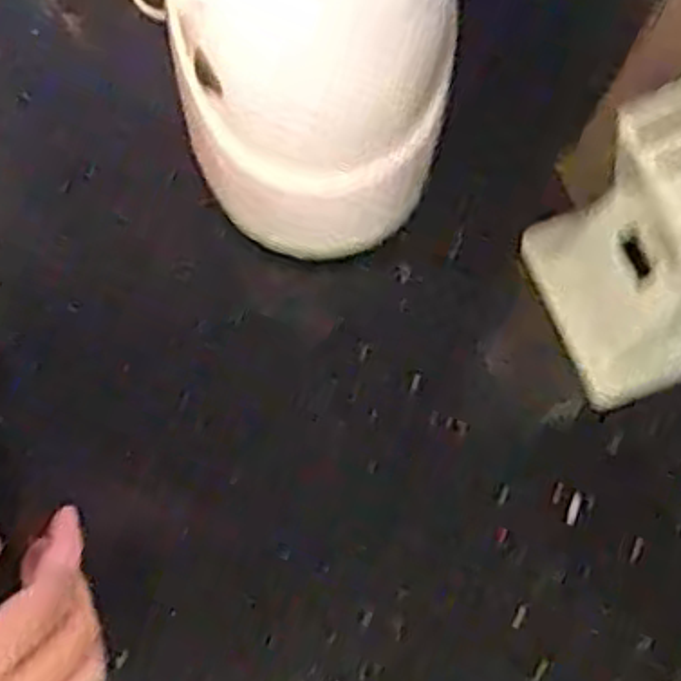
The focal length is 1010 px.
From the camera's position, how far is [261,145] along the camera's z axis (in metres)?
0.486

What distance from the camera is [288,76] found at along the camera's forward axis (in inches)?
18.52

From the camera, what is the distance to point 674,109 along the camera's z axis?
40.4cm

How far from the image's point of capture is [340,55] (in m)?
0.460

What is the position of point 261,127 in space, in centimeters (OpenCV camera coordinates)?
(-3.9, -10.5, 48.3)

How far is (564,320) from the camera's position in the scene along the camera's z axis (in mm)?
578

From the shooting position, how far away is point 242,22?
0.463 meters

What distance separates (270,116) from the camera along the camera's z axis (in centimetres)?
48.0

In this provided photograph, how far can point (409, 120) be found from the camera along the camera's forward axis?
46.6cm

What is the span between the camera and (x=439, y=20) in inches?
17.22
